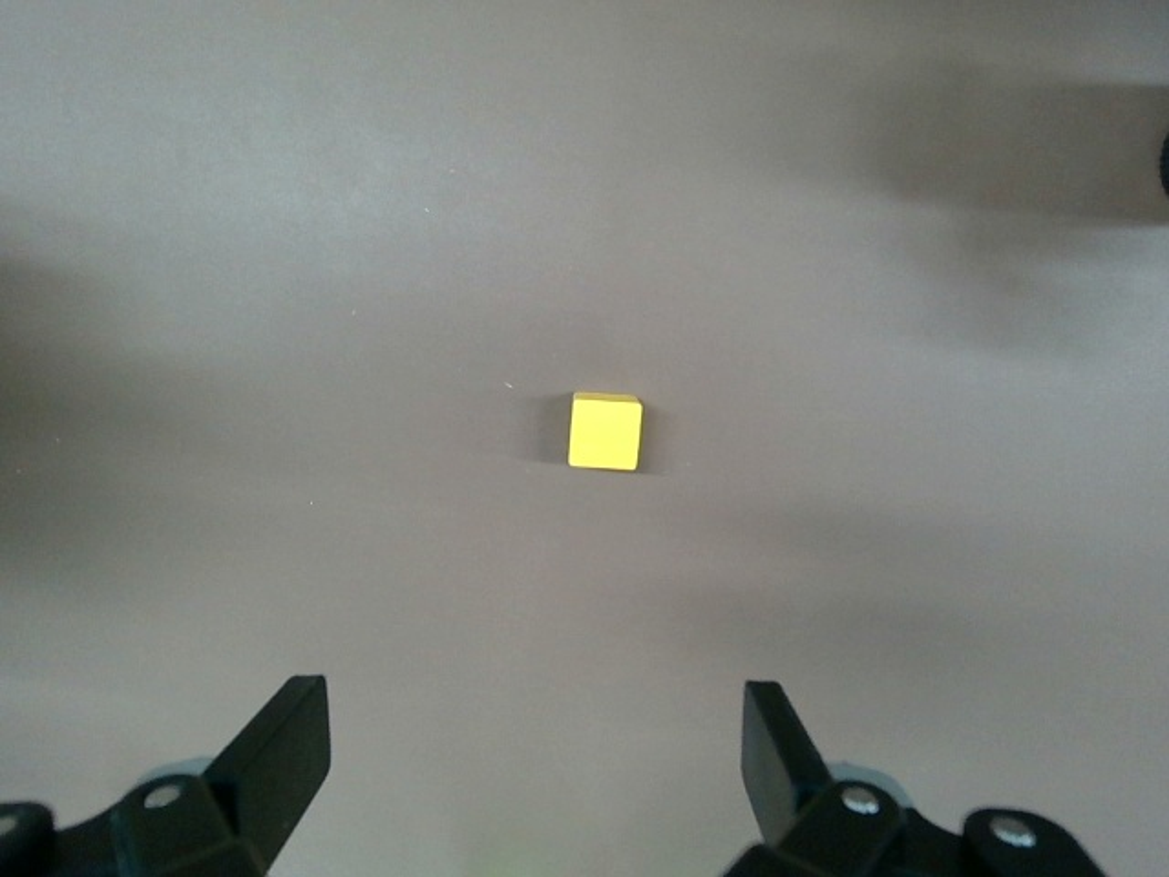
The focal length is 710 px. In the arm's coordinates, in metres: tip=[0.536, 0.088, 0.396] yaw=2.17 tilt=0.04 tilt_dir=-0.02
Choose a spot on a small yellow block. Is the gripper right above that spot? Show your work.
Small yellow block: pixel (607, 421)
Spot straight below the gripper: (581, 451)
Gap right in the picture ≈ 0.019 m
Gap up in the picture ≈ 0.022 m
Picture right, in the arm's axes = (cos(yaw), sin(yaw)) = (cos(2.17), sin(2.17)) = (-0.564, 0.826)
Picture up, in the arm's axes = (-sin(yaw), cos(yaw)) = (-0.826, -0.564)
Move = gap right · picture right + gap up · picture up = 0.019 · (-0.564, 0.826) + 0.022 · (-0.826, -0.564) = (-0.029, 0.003) m
New position = tip + move = (0.536, 0.088) + (-0.029, 0.003) = (0.507, 0.091) m
Distance to move = √((-0.029)² + 0.003²) = 0.029 m
Lined up (within 0.02 m)? 0.029 ≥ 0.02, so no
